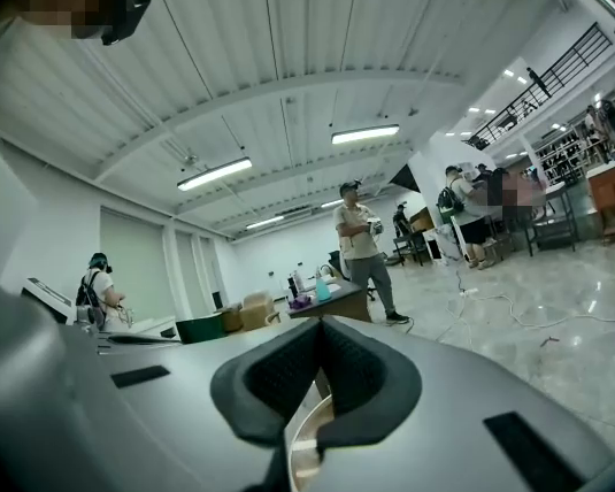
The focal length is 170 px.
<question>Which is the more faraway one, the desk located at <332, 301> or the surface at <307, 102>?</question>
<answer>the surface at <307, 102></answer>
